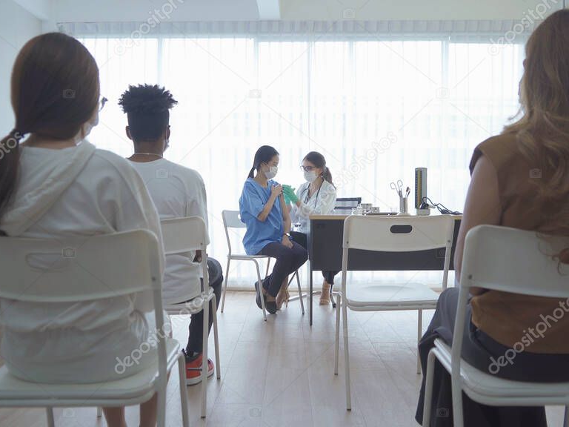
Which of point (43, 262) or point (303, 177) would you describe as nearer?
point (43, 262)

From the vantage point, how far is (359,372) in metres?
2.19

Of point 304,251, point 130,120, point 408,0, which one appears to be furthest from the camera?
point 408,0

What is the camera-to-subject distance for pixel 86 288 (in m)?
0.88

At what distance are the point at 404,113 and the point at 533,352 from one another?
12.1 ft

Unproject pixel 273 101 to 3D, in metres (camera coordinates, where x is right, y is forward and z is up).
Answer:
(-0.10, 4.32, 1.08)

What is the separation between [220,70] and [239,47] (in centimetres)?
30

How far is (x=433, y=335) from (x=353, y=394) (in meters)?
0.91

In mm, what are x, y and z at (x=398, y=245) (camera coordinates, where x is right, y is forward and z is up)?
(453, 1736, -127)

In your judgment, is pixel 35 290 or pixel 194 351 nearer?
pixel 35 290

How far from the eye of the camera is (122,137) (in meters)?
4.41

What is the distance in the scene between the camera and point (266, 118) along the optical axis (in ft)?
14.2

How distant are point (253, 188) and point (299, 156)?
104 cm

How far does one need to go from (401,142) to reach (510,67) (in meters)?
1.31

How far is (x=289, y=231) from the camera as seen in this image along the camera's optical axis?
11.8 ft

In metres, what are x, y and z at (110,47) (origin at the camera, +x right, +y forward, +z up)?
(-1.69, 4.42, 1.61)

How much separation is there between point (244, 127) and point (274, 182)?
0.99 metres

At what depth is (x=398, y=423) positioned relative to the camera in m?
1.65

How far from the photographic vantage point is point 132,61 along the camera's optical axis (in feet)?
14.5

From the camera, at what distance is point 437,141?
431cm

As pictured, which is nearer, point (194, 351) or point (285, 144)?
point (194, 351)

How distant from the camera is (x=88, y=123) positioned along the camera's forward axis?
3.40 feet

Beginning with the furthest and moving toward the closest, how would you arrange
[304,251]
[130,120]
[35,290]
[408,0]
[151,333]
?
[408,0] → [304,251] → [130,120] → [151,333] → [35,290]
